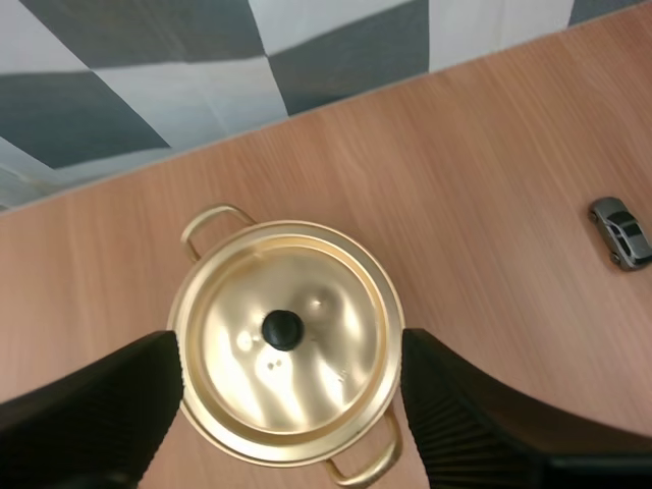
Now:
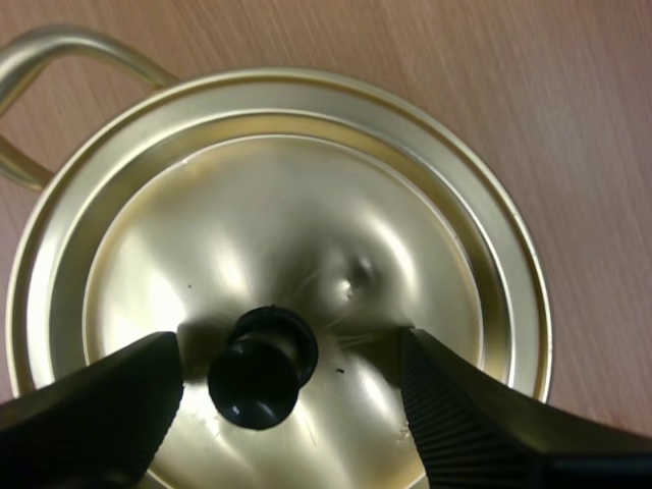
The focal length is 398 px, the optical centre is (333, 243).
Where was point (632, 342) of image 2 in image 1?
[487, 369]
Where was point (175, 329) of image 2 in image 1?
[241, 325]
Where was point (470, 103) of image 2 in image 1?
[389, 240]
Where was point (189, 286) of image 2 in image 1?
[250, 305]
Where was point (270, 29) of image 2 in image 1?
[294, 206]
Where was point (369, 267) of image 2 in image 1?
[328, 297]
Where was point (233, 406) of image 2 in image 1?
[269, 333]
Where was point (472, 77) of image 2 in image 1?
[390, 229]
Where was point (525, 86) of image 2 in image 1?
[415, 233]
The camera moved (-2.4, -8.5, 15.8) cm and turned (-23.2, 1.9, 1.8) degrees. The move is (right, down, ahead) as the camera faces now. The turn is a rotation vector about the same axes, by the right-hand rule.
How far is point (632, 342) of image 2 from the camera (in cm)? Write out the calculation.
Match in image 1: (487, 369)
Lens distortion: small
With the camera's turn undone = (487, 369) rotated by (23.2, -1.9, -1.8) degrees = (467, 199)
Disparity in x = 467 - 632 = -165 px
Pixels from centre = 467 - 333 = 134 px
Depth = (focal length × move right - pixels from centre × move ahead) / disparity = (398 × (-2.4) - 134 × 15.8) / (-165) = (-955.2 - 2117.2) / (-165) = -3072.4 / (-165) = 18.6 cm
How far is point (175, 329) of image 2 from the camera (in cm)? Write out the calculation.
Match in image 1: (241, 325)
Lens distortion: small
With the camera's turn undone = (241, 325) rotated by (23.2, -1.9, -1.8) degrees = (227, 165)
Disparity in y = 165 - 329 = -164 px
Pixels from centre = 165 - 243 = -78 px
Depth = (focal length × move down - pixels from centre × move ahead) / disparity = (398 × (-8.5) - (-78) × 15.8) / (-164) = (-3383 - (-1232.4)) / (-164) = -2150.6 / (-164) = 13.1 cm
